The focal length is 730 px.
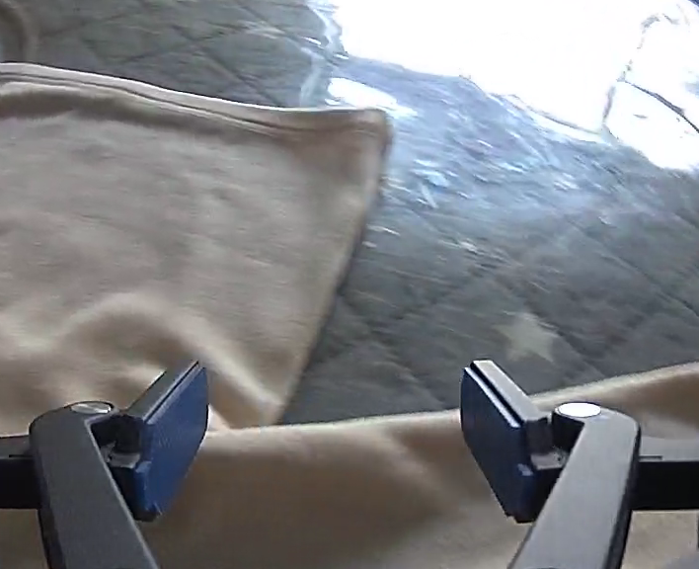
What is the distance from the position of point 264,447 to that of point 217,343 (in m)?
0.05

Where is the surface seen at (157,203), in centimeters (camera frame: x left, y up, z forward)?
(7.1, 2.9, 26.3)

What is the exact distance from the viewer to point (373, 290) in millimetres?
252

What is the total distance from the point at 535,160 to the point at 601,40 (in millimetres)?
185

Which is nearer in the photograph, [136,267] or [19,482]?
[19,482]

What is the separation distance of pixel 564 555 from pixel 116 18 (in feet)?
1.35

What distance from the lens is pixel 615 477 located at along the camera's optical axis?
0.08m

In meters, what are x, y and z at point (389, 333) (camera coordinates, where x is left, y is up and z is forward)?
(-0.013, -0.016, 0.238)

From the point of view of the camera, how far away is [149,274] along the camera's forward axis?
23.6 cm

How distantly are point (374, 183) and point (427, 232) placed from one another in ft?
0.09

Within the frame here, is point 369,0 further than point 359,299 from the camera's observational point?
Yes

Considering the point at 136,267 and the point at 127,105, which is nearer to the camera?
the point at 136,267

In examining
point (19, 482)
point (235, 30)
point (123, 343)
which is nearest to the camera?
point (19, 482)

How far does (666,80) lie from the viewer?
0.42 m

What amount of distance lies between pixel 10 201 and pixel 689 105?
0.37 m

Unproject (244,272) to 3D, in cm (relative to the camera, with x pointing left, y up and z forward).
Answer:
(3.5, 0.4, 24.1)

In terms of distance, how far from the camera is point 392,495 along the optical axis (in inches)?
6.84

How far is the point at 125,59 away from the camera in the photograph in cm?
35.9

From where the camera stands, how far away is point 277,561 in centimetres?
16.2

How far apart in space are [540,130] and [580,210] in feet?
0.21

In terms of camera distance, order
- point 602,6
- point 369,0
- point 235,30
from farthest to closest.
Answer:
point 602,6, point 369,0, point 235,30

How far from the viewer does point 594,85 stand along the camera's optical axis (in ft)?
1.31

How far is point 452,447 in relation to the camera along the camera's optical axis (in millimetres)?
178
